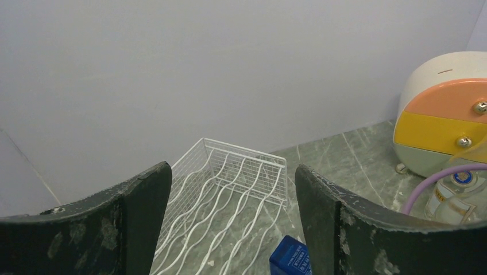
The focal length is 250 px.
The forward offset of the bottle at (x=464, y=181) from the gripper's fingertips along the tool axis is 4.7 inches.
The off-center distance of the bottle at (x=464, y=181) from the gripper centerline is 14.3 inches to the right.
